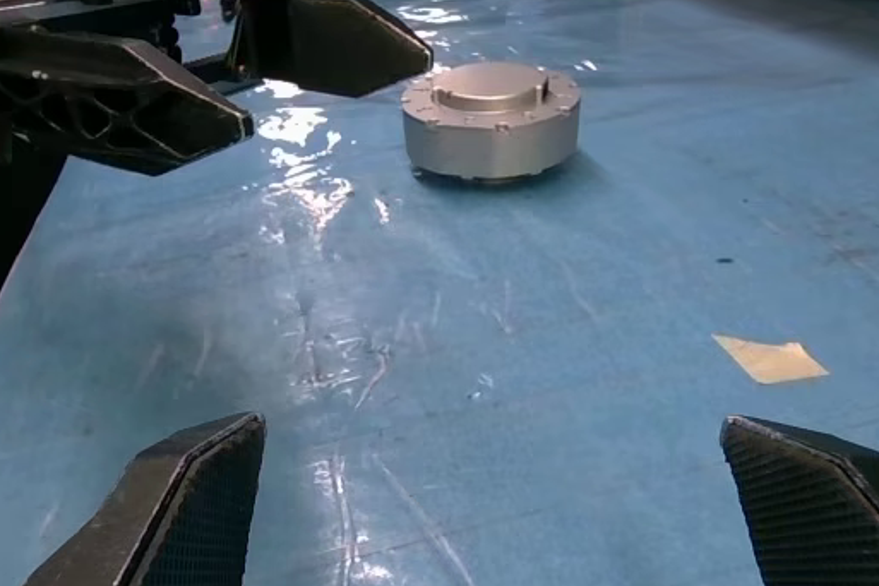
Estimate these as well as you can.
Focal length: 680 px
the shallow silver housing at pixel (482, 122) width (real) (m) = 0.09
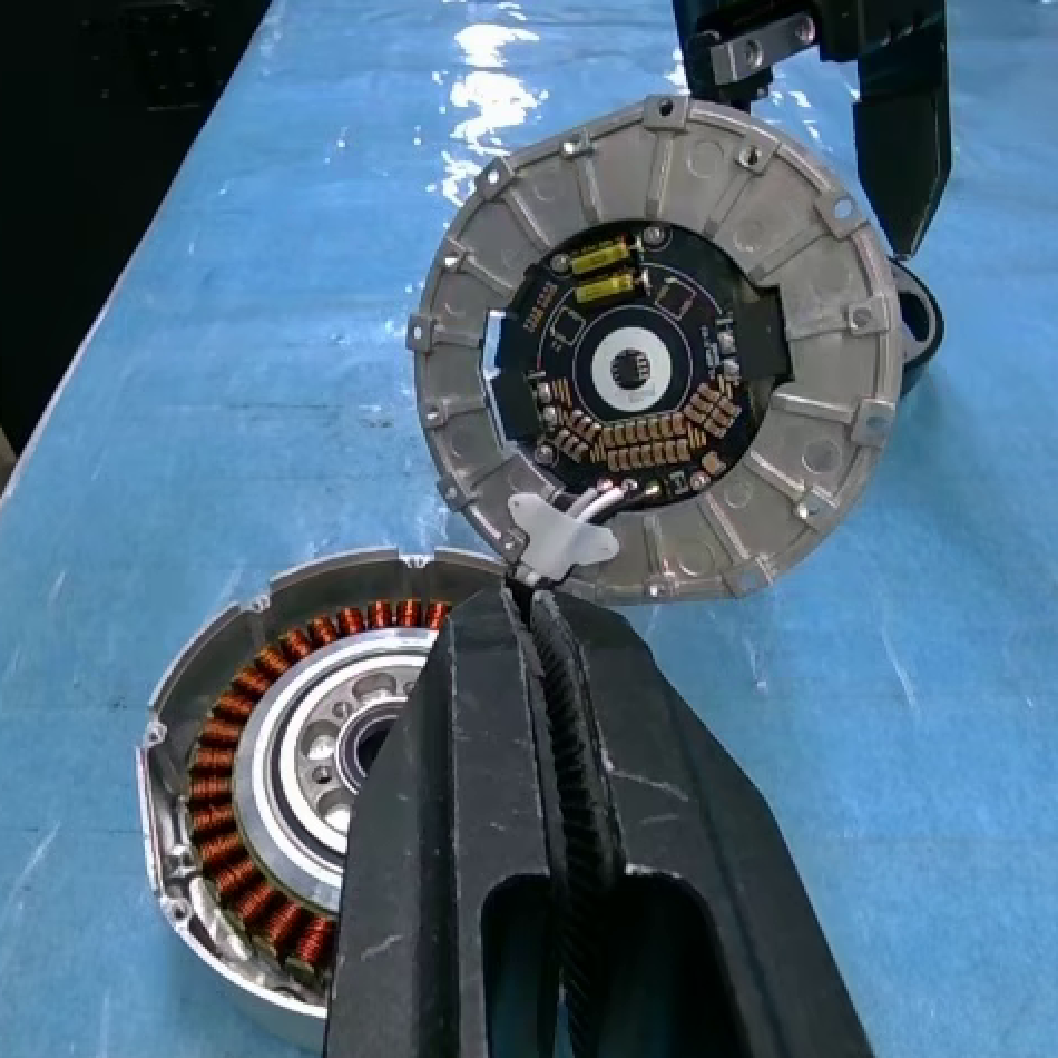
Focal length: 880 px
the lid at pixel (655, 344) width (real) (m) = 0.09
